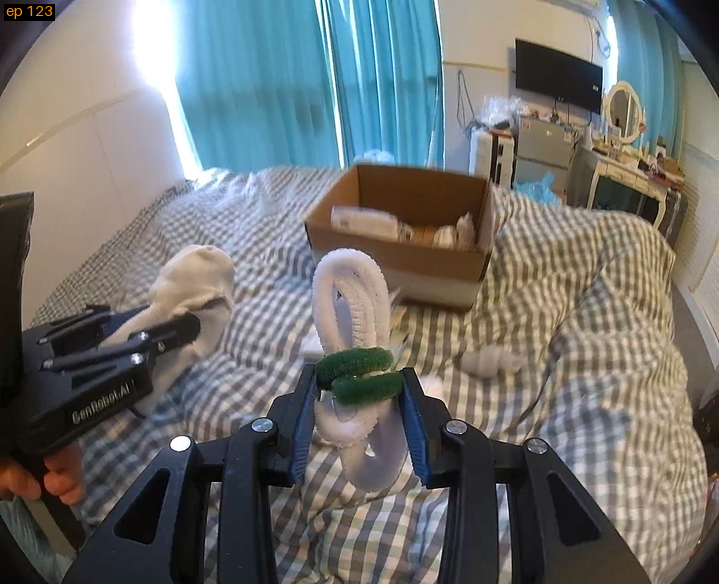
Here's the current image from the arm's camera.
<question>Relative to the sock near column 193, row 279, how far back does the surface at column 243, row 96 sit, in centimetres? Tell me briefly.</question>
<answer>About 94.1 cm.</answer>
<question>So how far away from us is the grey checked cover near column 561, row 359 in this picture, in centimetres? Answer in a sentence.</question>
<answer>That's 23.3 cm.</answer>
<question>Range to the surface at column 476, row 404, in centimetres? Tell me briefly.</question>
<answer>About 24.7 cm from the camera.</answer>
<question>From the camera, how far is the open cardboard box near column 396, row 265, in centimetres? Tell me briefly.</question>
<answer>30.8 cm.</answer>
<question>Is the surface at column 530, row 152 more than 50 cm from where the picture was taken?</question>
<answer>Yes</answer>
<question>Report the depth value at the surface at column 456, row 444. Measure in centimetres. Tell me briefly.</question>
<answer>Roughly 6.6 cm.</answer>
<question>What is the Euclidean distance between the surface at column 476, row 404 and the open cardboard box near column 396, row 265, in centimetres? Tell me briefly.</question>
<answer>roughly 17.3 cm</answer>
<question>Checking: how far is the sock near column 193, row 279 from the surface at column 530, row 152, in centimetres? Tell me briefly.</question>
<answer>Estimated: 194.4 cm.</answer>
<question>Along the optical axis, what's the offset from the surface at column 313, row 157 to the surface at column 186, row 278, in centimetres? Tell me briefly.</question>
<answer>About -172.7 cm.</answer>
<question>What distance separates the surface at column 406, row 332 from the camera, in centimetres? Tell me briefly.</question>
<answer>30.9 cm or so.</answer>
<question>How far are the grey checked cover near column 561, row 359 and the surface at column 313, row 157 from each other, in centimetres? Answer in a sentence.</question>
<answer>It's about 208.2 cm.</answer>
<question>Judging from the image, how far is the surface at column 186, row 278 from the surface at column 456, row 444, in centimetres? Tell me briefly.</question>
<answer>Close to 17.0 cm.</answer>
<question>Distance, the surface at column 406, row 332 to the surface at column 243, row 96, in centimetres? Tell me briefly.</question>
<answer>~153.7 cm</answer>
